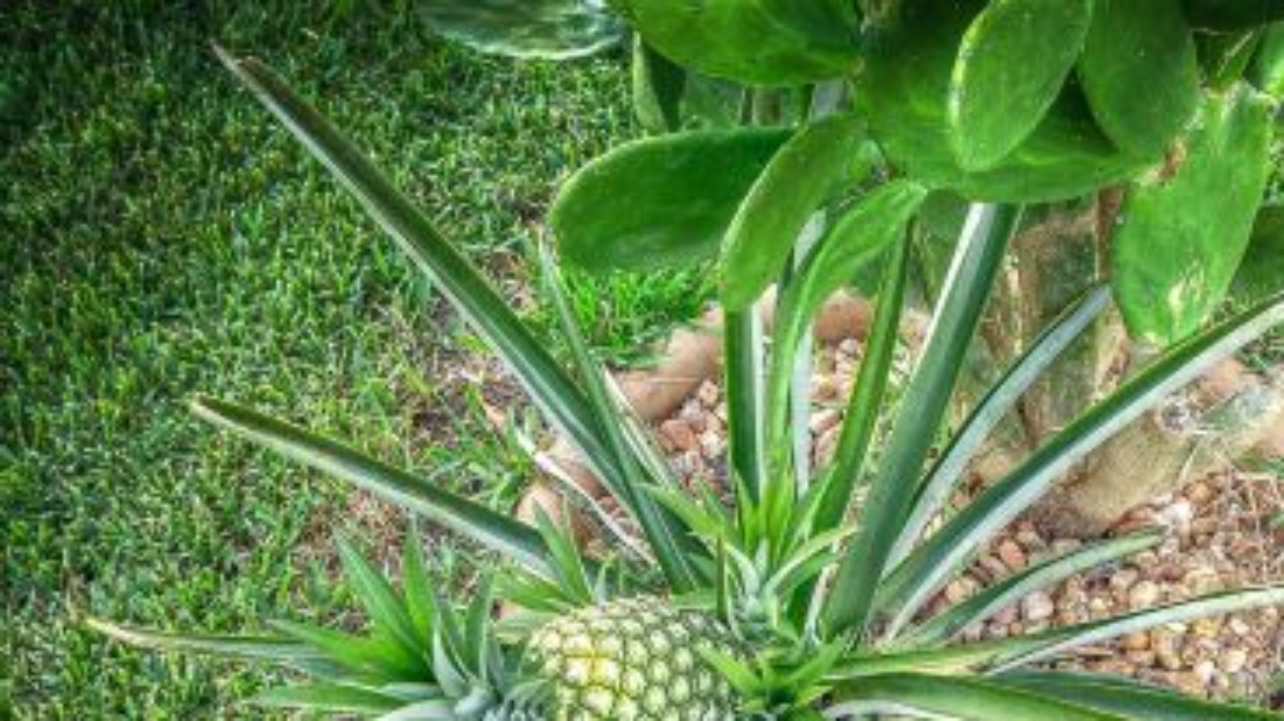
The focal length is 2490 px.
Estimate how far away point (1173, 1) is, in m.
1.411
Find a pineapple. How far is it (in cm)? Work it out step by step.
Location: (631, 687)
Edge pixels: (551, 694), (725, 680)
Span in the image = √((725 − 551)² + (694 − 680)²) = 175 px
Real span ≈ 11.5 cm
Depth = focal length × real span / span in the image = 2490 × 11.5 / 175 = 163.6 cm
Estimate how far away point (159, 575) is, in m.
2.321
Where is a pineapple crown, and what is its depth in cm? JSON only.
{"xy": [421, 684], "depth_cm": 156.9}
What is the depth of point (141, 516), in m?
2.378
